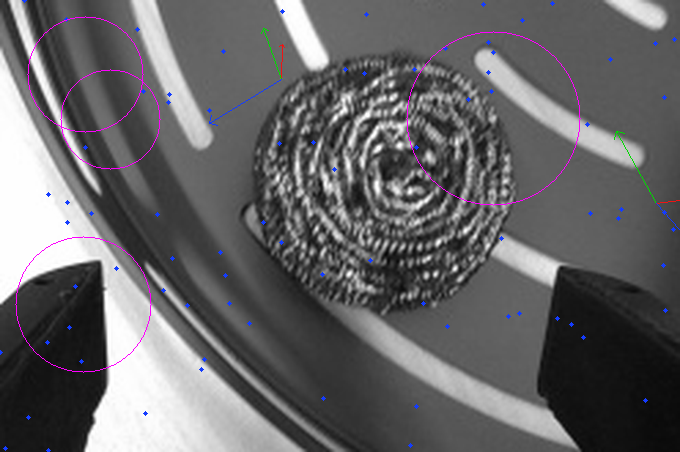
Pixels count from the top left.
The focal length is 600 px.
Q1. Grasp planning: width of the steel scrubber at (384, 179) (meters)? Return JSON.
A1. {"value_m": 0.059}

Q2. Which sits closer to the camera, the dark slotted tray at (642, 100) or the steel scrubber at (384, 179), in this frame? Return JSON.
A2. {"value": "steel scrubber"}

